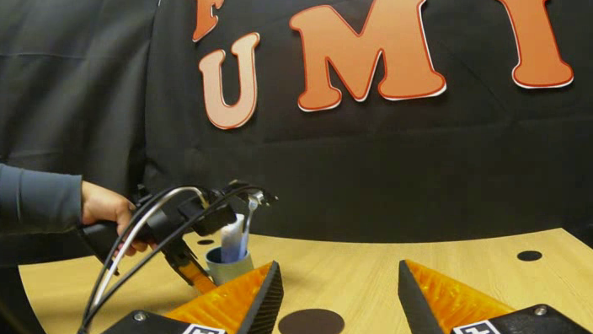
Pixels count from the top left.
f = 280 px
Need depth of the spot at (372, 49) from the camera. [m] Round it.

Around 0.55 meters.

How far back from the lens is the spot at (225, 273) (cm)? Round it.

Around 40 centimeters.

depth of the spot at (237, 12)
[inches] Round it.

Around 30 inches.

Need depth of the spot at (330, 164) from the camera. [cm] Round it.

Around 68 centimeters.

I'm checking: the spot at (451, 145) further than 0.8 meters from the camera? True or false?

False.

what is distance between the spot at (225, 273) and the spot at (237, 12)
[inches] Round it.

Around 34 inches.

